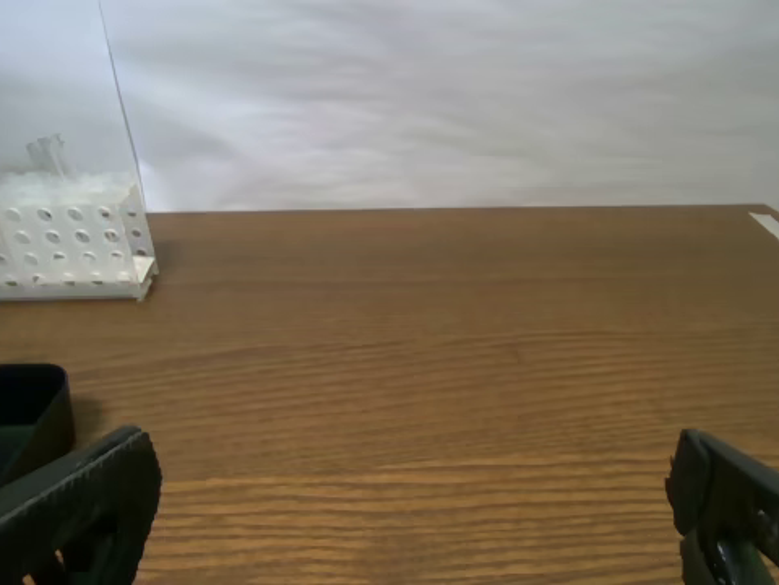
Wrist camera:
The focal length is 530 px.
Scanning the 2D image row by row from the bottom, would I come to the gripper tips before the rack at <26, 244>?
yes
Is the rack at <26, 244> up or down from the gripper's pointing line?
down
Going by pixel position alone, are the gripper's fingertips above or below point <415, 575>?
above
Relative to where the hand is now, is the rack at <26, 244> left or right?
left
